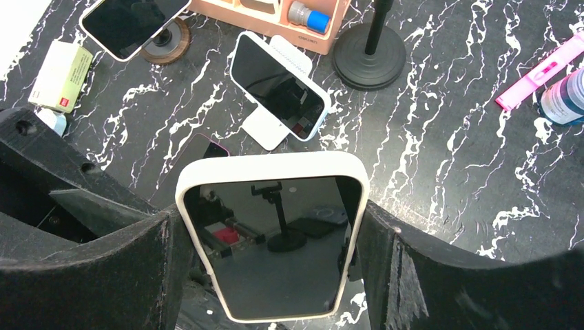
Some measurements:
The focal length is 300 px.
Which is further off, the spot at pixel x=297, y=54 or the spot at pixel x=383, y=216?
Answer: spot at pixel x=297, y=54
How far off is the spot at pixel x=354, y=49 from whoever took this picture? Give it in millimeters. A rough figure will do. Leave out the unit.
Answer: 460
Camera-to-spot at pixel x=388, y=32 range? Give it in millimeters. A rough figure will do. Leave out the unit.
Answer: 459
